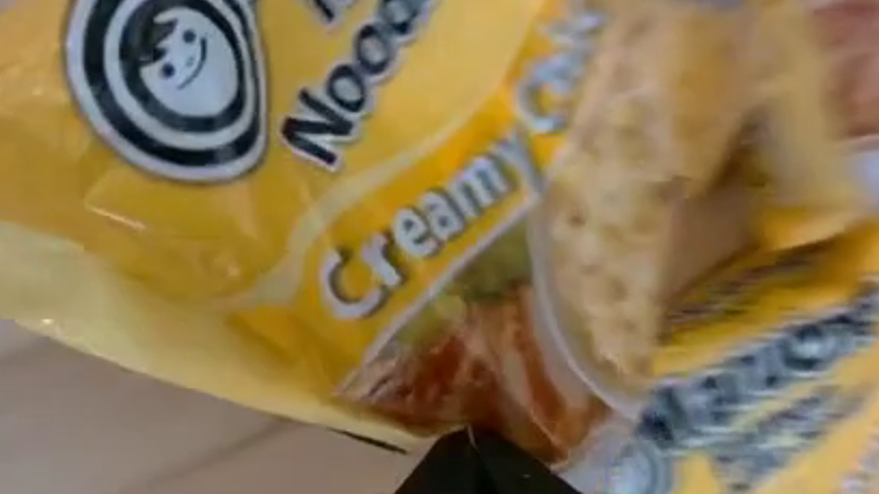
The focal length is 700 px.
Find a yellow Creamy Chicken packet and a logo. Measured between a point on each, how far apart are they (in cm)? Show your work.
Yellow Creamy Chicken packet: at (296, 165), depth ≈ 9.3 cm
Logo: at (163, 39), depth ≈ 8.5 cm
Offset in the image plane ≈ 2.0 cm
Depth offset = 9.3 - 8.5 = 0.8 cm
Straight-line distance = √(offset in the image plane² + depth offset²) = √(2.0² + 0.8²) = 2.2 cm
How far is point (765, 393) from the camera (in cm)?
16.0
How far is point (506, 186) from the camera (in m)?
0.102
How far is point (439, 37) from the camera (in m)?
0.097
